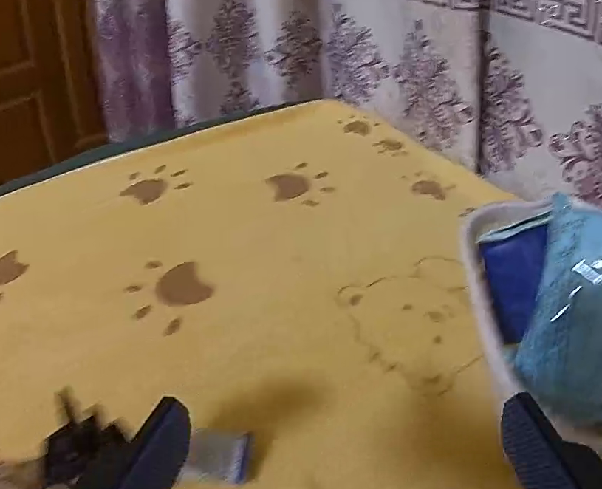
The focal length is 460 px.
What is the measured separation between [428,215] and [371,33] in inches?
10.12

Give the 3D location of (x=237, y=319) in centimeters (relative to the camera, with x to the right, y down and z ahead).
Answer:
(-4.0, 4.6, 28.1)

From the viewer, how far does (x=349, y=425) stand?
0.221m

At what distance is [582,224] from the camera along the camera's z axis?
171mm

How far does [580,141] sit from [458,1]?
154 millimetres

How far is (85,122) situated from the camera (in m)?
1.129

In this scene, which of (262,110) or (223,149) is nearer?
(223,149)

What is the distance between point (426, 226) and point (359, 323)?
0.120 m

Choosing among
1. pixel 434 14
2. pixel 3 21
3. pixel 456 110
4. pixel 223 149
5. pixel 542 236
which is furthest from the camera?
pixel 3 21

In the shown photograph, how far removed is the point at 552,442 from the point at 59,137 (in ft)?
4.287

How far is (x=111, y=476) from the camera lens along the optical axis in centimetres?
7.6

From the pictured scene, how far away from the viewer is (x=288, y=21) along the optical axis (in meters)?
0.554

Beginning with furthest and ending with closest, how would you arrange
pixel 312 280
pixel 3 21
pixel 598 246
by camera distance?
pixel 3 21
pixel 312 280
pixel 598 246

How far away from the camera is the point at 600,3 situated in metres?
0.243

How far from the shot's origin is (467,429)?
0.701 feet

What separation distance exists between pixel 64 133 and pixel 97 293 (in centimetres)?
102.4

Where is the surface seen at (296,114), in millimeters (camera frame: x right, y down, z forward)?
(-7, -155, 525)

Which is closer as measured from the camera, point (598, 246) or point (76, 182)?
point (598, 246)

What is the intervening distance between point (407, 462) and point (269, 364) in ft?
0.311

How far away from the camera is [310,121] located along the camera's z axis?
20.22 inches

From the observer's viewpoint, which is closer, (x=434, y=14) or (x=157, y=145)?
(x=434, y=14)

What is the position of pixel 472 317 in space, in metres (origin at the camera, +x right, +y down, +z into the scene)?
(0.111, 0.047, 0.278)

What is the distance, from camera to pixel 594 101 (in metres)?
0.283
